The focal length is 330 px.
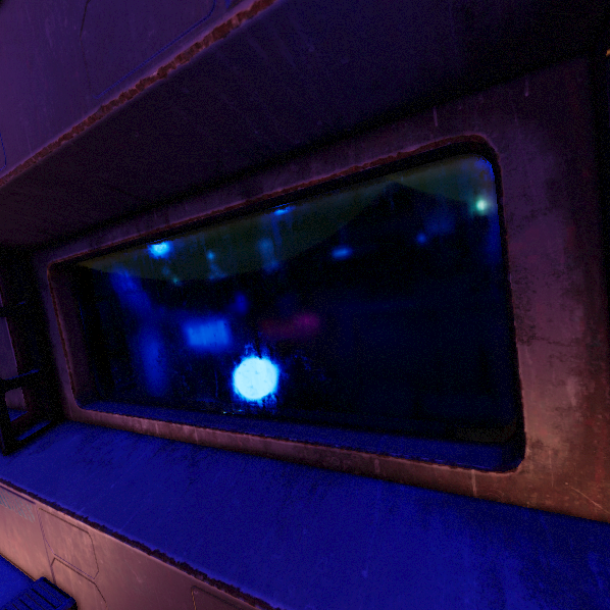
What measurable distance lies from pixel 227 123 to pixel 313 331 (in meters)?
0.97

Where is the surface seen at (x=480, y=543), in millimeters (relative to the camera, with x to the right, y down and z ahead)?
(572, 776, 1079)

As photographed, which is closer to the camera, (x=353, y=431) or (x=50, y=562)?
(x=353, y=431)

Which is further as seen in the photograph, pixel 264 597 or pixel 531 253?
pixel 264 597

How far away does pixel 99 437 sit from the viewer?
2312 millimetres

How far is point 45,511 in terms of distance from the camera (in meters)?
1.85

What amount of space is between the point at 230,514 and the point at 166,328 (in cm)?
122

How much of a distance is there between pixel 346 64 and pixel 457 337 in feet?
3.38

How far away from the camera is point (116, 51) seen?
99cm

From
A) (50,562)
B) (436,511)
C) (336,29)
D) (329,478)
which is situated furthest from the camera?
(50,562)

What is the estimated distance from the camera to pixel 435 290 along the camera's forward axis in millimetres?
1335

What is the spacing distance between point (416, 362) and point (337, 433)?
523 millimetres

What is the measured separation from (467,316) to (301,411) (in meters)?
0.96

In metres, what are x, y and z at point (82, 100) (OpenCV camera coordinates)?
(-0.77, -0.71, 1.11)

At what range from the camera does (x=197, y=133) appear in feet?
3.87

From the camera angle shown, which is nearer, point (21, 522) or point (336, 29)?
point (336, 29)

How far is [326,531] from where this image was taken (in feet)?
4.10

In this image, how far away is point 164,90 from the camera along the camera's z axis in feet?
3.22

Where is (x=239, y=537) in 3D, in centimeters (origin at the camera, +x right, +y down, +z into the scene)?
(-27, 94, 133)

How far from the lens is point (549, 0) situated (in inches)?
29.6

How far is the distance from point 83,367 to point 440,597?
110 inches

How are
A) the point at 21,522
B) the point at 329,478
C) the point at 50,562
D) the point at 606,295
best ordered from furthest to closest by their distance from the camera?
the point at 21,522, the point at 50,562, the point at 329,478, the point at 606,295

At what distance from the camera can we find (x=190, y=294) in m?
2.02
